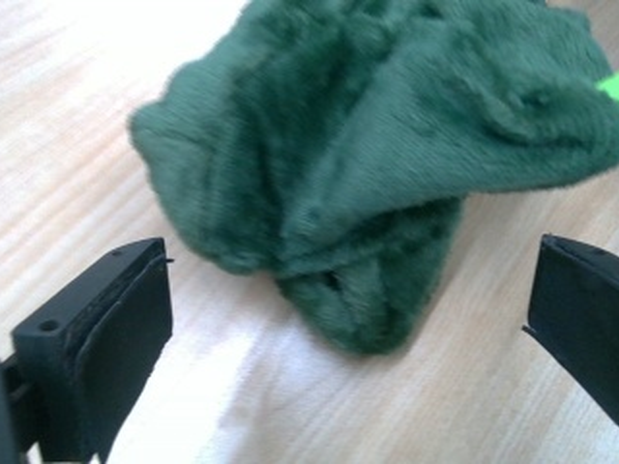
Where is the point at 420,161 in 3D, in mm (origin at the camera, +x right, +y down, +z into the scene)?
(27, -17, 104)

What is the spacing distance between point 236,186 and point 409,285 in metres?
0.061

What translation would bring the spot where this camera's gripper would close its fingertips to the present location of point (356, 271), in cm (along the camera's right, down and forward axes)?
(0.6, 0.5, 1.6)

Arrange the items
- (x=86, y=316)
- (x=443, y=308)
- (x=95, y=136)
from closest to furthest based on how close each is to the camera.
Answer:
(x=86, y=316), (x=443, y=308), (x=95, y=136)

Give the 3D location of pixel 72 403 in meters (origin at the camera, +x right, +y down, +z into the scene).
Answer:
(-0.035, 0.026, 0.062)

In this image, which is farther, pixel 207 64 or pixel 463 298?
pixel 463 298

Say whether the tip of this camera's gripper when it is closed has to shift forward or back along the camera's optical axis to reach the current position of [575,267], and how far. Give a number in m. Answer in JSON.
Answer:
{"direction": "back", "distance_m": 0.032}

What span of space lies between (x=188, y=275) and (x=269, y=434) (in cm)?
6.5

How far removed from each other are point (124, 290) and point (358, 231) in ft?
0.237

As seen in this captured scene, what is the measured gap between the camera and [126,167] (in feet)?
0.609

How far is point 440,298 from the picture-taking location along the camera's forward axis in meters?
0.155

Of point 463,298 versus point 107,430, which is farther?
point 463,298

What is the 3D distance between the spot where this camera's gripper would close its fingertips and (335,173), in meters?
0.027

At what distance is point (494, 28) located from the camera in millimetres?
94

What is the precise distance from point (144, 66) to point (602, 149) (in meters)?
0.202

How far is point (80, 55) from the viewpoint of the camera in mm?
217

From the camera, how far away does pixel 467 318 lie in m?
0.152

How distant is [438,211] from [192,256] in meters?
0.094

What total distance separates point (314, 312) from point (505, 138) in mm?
76

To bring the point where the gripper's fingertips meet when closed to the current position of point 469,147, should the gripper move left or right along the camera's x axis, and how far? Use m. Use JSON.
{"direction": "right", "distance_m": 0.029}

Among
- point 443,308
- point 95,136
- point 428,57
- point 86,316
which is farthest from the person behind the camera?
point 95,136

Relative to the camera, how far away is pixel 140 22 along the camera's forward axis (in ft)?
0.740

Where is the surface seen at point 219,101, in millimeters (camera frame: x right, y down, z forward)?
(-27, -39, 124)

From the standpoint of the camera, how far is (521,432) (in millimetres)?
136

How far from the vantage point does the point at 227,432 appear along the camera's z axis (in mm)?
140

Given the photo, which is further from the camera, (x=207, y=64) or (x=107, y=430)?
(x=207, y=64)

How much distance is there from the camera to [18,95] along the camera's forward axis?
8.13 inches
